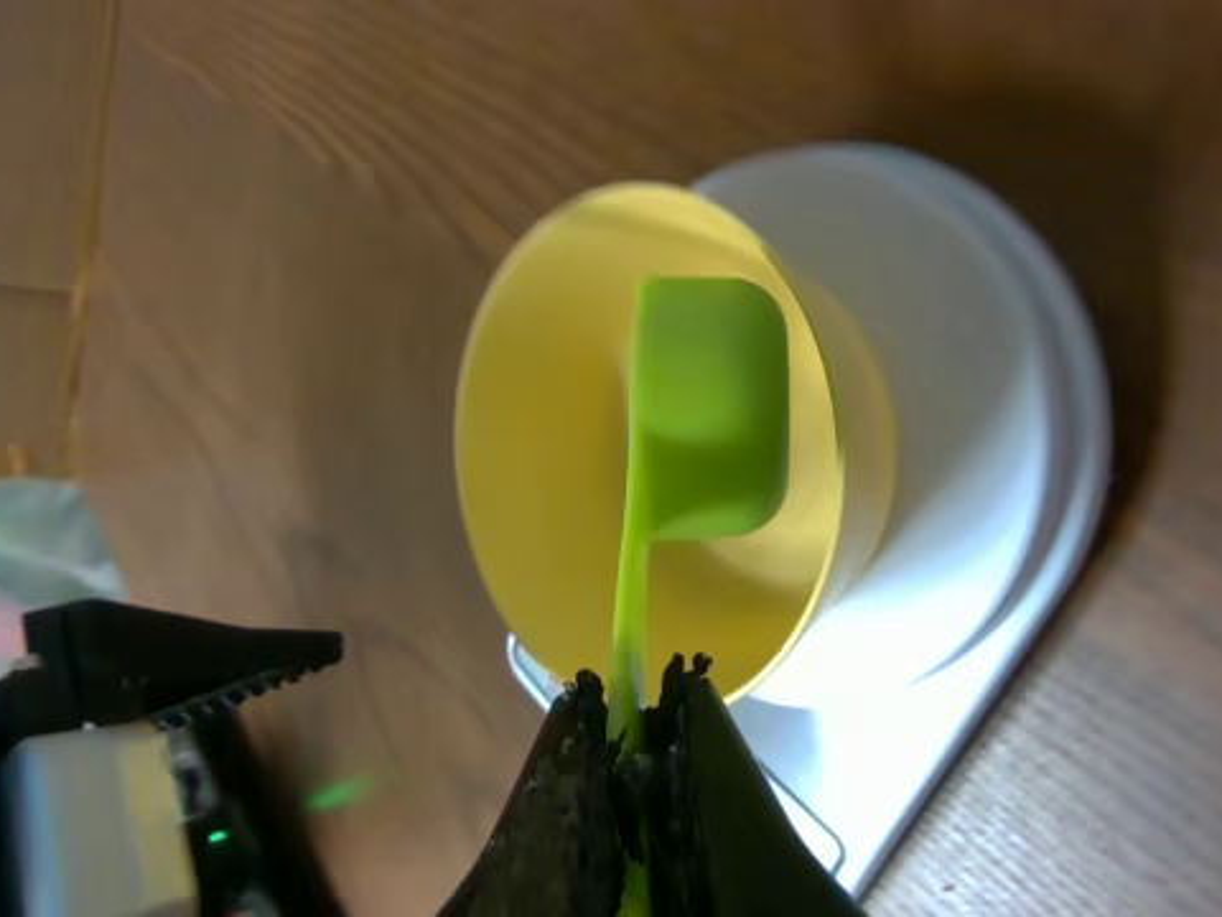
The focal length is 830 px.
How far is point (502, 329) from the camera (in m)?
0.221
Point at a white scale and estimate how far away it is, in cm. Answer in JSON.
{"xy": [869, 217], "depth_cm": 19.2}
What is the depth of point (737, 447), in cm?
11.6
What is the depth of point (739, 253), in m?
0.177
